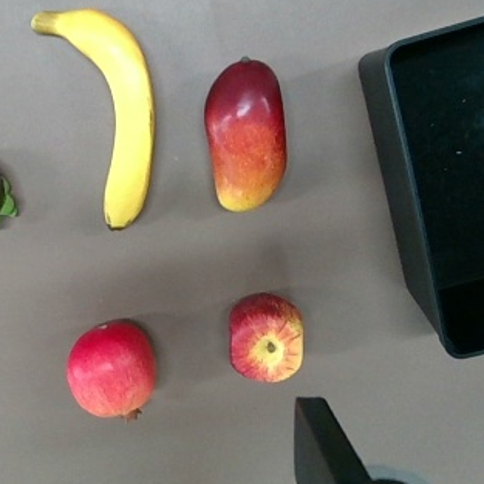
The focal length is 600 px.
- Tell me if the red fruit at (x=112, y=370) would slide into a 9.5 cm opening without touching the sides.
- Yes
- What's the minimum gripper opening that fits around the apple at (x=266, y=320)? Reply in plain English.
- About 5.7 cm, judging by the image.
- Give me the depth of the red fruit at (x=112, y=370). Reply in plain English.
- The depth is 49.3 cm.
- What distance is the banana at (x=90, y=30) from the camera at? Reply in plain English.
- Maybe 47.2 cm.
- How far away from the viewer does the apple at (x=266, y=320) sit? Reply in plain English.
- The depth is 48.7 cm.
